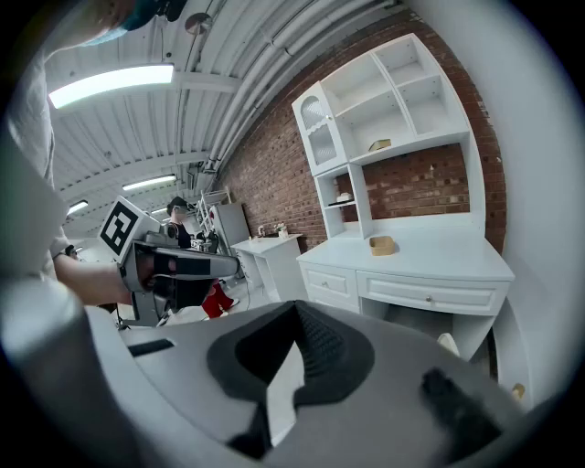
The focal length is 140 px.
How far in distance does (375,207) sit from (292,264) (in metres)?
1.113

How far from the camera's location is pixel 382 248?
0.582 meters

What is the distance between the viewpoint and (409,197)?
32.55 inches

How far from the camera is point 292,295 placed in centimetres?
166.8

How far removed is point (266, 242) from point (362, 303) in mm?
1410

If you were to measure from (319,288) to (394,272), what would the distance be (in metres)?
0.464

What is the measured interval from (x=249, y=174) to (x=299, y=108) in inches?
65.67

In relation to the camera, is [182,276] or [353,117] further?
[353,117]

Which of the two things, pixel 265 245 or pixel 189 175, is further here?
pixel 189 175

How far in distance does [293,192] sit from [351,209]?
76.6cm

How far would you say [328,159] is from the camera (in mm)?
897

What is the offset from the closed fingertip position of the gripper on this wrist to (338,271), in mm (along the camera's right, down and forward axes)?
(235, 139, 552)

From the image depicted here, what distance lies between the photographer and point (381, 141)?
64.3cm

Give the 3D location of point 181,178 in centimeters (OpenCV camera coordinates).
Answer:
(-338.9, -166.9, 334.8)

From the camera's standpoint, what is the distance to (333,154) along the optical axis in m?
0.863

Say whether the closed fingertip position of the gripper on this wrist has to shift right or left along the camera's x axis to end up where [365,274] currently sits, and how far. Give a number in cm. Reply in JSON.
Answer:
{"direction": "right", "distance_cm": 32.2}

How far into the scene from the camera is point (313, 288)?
857mm

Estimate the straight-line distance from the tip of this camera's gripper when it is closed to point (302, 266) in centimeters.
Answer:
78.3

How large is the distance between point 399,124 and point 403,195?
504mm

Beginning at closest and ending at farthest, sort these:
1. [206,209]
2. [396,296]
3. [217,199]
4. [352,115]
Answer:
[396,296], [352,115], [206,209], [217,199]

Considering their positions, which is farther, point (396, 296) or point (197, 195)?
point (197, 195)

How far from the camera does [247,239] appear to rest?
278.8 cm

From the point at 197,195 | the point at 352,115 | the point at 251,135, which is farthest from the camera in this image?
the point at 197,195

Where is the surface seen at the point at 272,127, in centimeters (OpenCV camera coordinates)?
(-27.5, -144.0, 158.9)

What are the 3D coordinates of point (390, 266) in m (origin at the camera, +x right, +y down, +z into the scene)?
(0.400, 0.135, 0.489)

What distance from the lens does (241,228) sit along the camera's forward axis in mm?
2733

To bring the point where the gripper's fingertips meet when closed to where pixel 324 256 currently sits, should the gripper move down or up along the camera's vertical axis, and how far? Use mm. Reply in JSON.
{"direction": "down", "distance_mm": 82}
